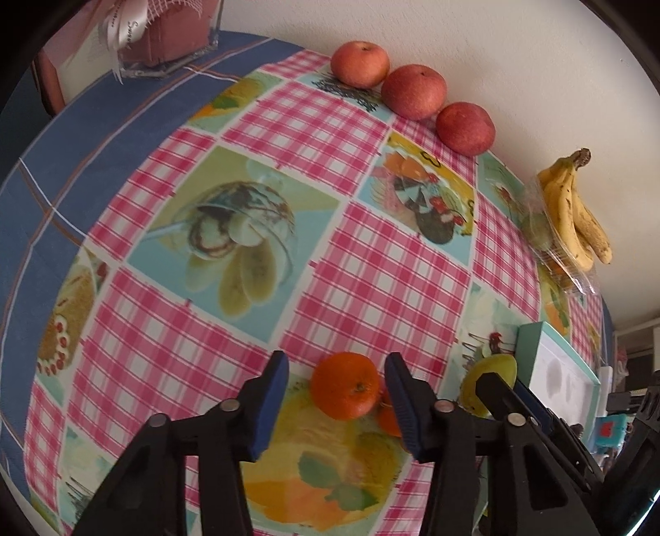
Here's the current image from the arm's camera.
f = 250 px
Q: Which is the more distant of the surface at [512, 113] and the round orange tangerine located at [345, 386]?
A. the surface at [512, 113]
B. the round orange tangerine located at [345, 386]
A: A.
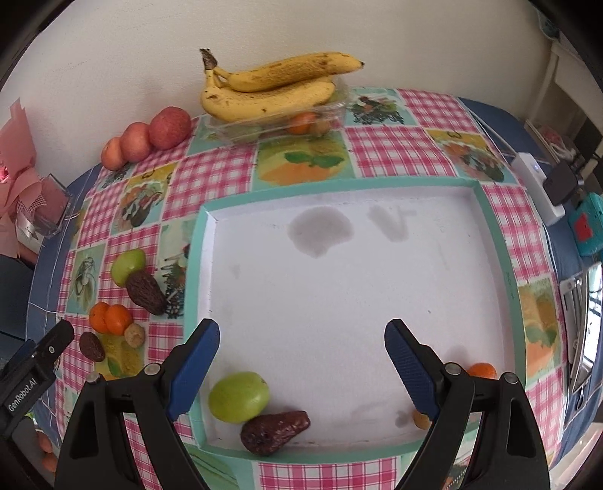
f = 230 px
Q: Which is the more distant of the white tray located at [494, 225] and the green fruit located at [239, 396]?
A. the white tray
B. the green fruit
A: A.
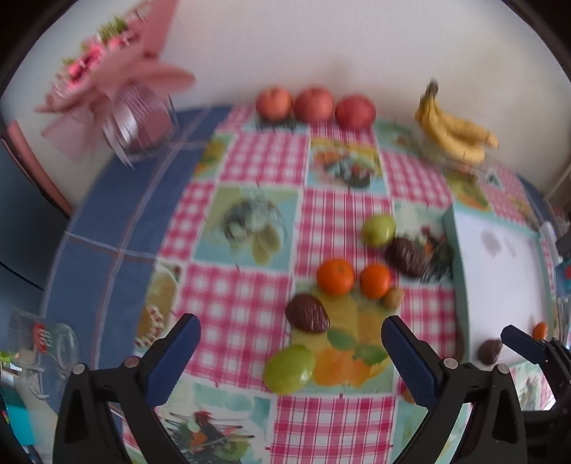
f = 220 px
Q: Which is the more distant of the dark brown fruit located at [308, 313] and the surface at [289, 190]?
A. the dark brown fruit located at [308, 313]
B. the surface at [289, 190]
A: B.
